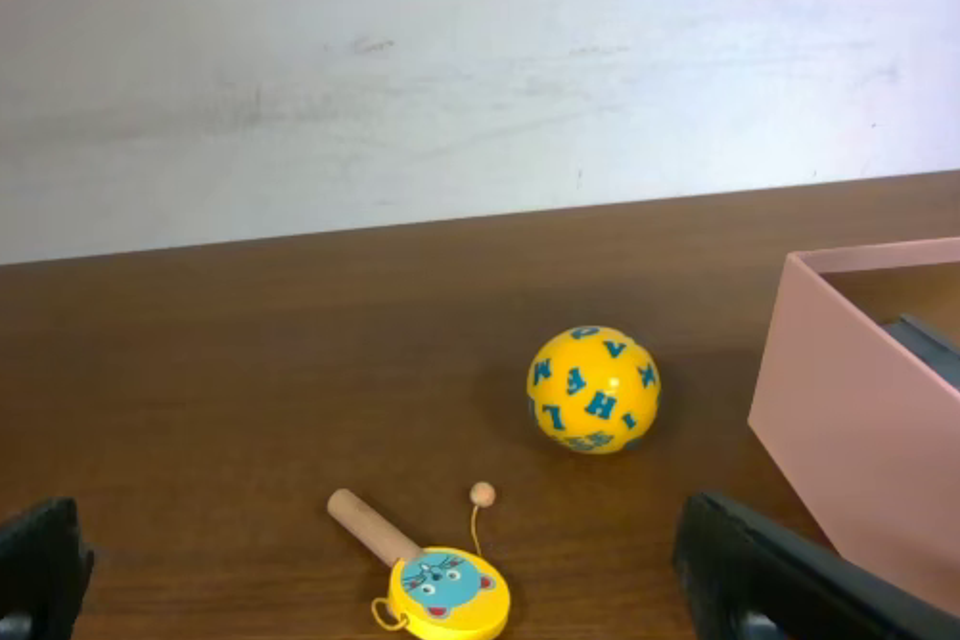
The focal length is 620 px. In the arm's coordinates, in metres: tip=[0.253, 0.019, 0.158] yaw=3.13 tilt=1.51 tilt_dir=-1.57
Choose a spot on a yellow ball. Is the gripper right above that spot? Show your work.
Yellow ball: pixel (591, 384)
Where the gripper would land: below the picture
Offset right in the picture ≈ 0.089 m
Offset up in the picture ≈ 0.187 m
Picture right, in the arm's axes = (cos(yaw), sin(yaw)) = (cos(3.13), sin(3.13)) = (-1.000, 0.012)
Picture up, in the arm's axes = (-sin(yaw), cos(yaw)) = (-0.012, -1.000)
Move = offset right × picture right + offset up × picture up = 0.089 × (-1.000, 0.012) + 0.187 × (-0.012, -1.000) = (-0.091, -0.186) m
Target = tip + move = (0.253, 0.019) + (-0.091, -0.186) = (0.162, -0.167) m
Distance to move = √((-0.091)² + (-0.186)²) = 0.207 m
Lined up (within 0.02 m)? 0.207 ≥ 0.02, so no
